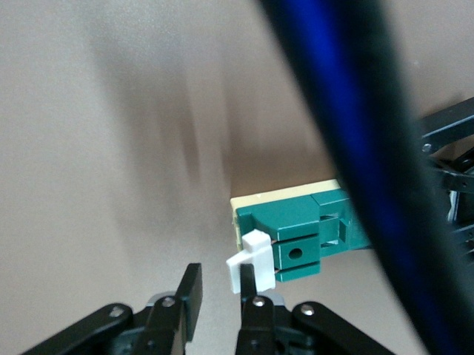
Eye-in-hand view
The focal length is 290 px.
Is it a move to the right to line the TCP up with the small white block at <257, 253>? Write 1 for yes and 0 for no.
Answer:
1
